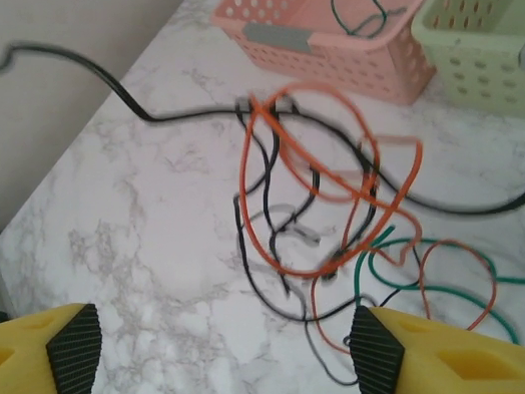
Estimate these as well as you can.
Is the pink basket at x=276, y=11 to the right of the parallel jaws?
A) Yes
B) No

A) Yes

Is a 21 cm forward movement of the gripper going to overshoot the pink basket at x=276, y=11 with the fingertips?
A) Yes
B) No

B) No

